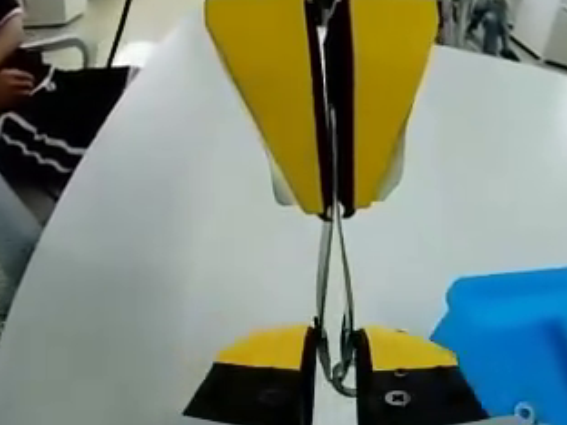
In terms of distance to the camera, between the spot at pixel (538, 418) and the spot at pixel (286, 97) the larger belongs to the spot at pixel (538, 418).
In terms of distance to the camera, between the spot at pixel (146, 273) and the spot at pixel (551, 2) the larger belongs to the spot at pixel (551, 2).
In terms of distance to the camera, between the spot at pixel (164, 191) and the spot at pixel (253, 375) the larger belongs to the spot at pixel (164, 191).
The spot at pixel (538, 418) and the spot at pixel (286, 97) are 0.22 metres apart.
